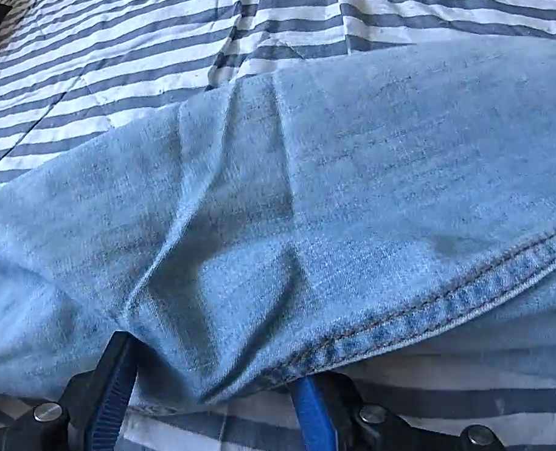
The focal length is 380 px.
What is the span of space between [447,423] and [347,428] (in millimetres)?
66

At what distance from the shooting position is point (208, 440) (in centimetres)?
13.0

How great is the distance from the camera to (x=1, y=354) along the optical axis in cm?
11.3

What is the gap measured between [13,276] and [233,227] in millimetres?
95

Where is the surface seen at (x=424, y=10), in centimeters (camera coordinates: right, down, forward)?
(9.3, -12.6, 18.5)

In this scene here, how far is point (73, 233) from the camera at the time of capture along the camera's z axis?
0.114m

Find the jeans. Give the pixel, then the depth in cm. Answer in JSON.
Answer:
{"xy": [329, 186], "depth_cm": 10.9}

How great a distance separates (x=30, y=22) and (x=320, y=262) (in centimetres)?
44.7

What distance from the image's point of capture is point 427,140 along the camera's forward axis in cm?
10.8

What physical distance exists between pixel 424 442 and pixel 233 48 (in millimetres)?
215

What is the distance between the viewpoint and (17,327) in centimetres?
11.4

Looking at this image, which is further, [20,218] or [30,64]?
[30,64]

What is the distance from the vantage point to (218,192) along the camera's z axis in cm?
11.1

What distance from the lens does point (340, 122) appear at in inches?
4.36

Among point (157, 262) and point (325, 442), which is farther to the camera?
point (157, 262)

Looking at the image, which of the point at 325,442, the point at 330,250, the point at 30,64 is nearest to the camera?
the point at 325,442

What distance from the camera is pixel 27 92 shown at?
0.260m

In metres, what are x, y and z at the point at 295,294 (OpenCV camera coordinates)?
(0.005, 0.018, 0.100)
